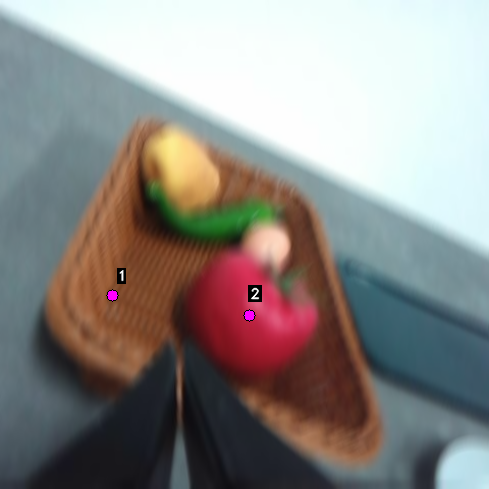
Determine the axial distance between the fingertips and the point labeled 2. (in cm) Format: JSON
{"value_cm": 12.9}

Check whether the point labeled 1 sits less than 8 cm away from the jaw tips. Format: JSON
{"value": false}

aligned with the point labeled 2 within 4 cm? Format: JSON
{"value": false}

